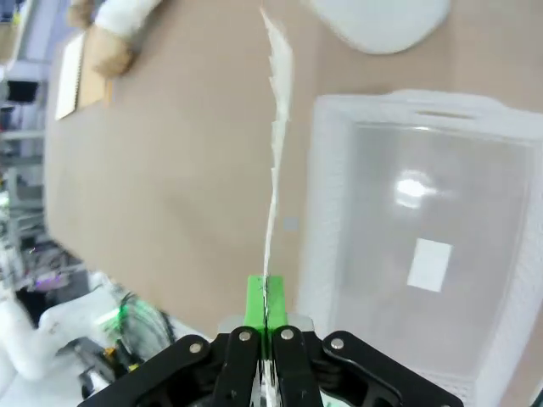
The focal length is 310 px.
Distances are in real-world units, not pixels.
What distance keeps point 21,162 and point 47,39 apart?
236.5 cm

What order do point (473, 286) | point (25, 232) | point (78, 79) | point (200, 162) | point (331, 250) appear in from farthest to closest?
point (25, 232), point (78, 79), point (200, 162), point (331, 250), point (473, 286)

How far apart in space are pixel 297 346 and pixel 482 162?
0.250 metres

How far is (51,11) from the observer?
9.162 feet

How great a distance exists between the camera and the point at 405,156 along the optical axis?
27.0 cm

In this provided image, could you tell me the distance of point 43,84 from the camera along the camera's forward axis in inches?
112.59

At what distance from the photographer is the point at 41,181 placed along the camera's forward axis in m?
2.275

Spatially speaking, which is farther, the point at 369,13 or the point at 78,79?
the point at 78,79

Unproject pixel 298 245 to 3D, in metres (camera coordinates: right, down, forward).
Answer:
(0.029, 0.040, 0.350)

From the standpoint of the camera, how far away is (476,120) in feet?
0.675

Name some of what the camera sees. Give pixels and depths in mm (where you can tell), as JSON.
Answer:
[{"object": "basket", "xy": [374, 220], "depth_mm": 296}, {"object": "paper", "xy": [280, 69]}]

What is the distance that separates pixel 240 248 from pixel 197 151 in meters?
0.145

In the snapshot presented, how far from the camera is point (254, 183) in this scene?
0.370 m

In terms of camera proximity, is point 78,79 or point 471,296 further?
point 78,79

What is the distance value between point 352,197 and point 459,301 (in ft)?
0.511

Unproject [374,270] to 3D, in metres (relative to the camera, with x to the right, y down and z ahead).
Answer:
(0.104, 0.062, 0.302)

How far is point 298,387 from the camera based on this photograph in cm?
7.2

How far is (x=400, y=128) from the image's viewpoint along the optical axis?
0.269 meters
